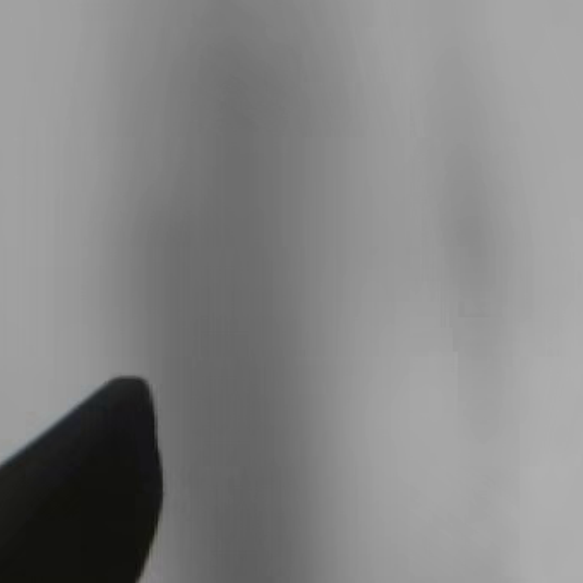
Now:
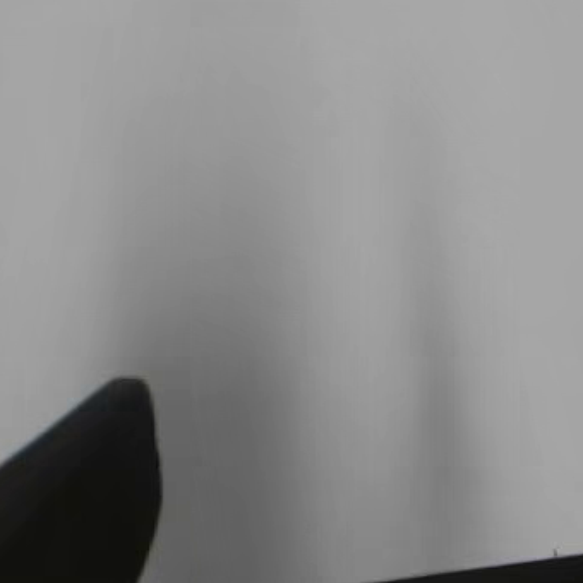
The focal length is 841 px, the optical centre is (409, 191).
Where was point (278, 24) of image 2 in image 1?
[311, 49]
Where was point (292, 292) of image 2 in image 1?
[353, 380]
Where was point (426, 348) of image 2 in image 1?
[500, 443]
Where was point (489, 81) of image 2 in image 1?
[566, 123]
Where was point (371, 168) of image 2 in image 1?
[431, 235]
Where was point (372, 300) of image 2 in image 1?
[440, 389]
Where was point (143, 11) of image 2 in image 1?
[148, 32]
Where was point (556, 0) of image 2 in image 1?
out of view
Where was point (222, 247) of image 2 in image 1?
[273, 329]
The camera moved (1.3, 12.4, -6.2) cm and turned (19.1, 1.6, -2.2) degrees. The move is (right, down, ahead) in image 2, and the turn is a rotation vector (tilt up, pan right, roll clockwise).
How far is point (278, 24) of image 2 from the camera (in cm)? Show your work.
In image 1: (311, 49)
Lens distortion: small
Corrected for the turn = (311, 49) rotated by (-19.1, -1.6, 2.2) degrees = (287, 328)
Parallax in y = 328 - 24 = 304 px
Pixels from centre = 328 - 191 = 137 px
Depth = (focal length * move down - pixels from centre * move ahead) / parallax = (841 * 12.4 - 137 * (-6.2)) / 304 = (10428.4 - (-849.4)) / 304 = 11277.8 / 304 = 37.1 cm
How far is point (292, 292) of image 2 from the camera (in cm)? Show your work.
In image 1: (353, 380)
Lens distortion: small
Corrected for the turn = (353, 380) rotated by (-19.1, -1.6, 2.2) degrees = (305, 709)
Parallax in y = 709 - 292 = 417 px
Pixels from centre = 709 - 191 = 518 px
Depth = (focal length * move down - pixels from centre * move ahead) / parallax = (841 * 12.4 - 518 * (-6.2)) / 417 = (10428.4 - (-3211.6)) / 417 = 13640 / 417 = 32.7 cm
